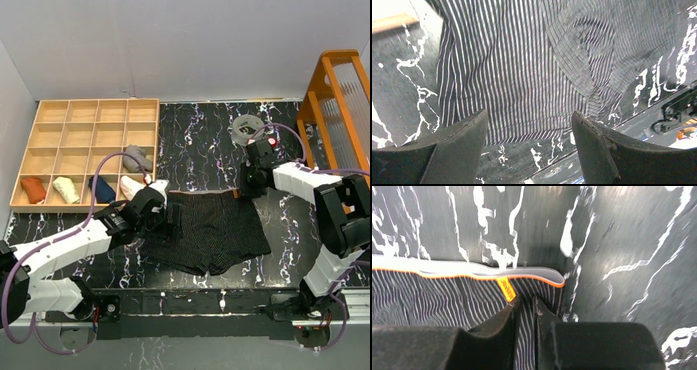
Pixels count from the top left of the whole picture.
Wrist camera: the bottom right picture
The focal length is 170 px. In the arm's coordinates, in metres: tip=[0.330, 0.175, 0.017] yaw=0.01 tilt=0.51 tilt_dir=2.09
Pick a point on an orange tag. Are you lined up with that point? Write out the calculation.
Orange tag: pixel (507, 289)
Going straight down, the gripper lands at: (527, 296)
Gap right in the picture ≈ -0.019 m
Gap up in the picture ≈ 0.007 m
Picture right, in the arm's axes = (cos(yaw), sin(yaw)) = (cos(0.01), sin(0.01)) = (1.000, 0.010)
Picture up, in the arm's axes = (-sin(yaw), cos(yaw)) = (-0.010, 1.000)
Move = gap right × picture right + gap up × picture up = -0.019 × (1.000, 0.010) + 0.007 × (-0.010, 1.000) = (-0.019, 0.007) m
Target = tip + move = (0.330, 0.175) + (-0.019, 0.007) = (0.311, 0.182) m
Length of the move = √((-0.019)² + 0.007²) = 0.02025 m
Lined up (within 0.02 m)? 0.02025 ≥ 0.02, so no
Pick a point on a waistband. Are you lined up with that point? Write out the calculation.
Waistband: pixel (468, 268)
Going straight down, the gripper lands at: (527, 296)
Gap right in the picture ≈ -0.058 m
Gap up in the picture ≈ 0.024 m
Picture right, in the arm's axes = (cos(yaw), sin(yaw)) = (cos(0.01), sin(0.01)) = (1.000, 0.010)
Picture up, in the arm's axes = (-sin(yaw), cos(yaw)) = (-0.010, 1.000)
Move = gap right × picture right + gap up × picture up = -0.058 × (1.000, 0.010) + 0.024 × (-0.010, 1.000) = (-0.058, 0.023) m
Target = tip + move = (0.330, 0.175) + (-0.058, 0.023) = (0.272, 0.198) m
Length of the move = √((-0.058)² + 0.023²) = 0.062 m
Lined up (within 0.02 m)? 0.062 ≥ 0.02, so no
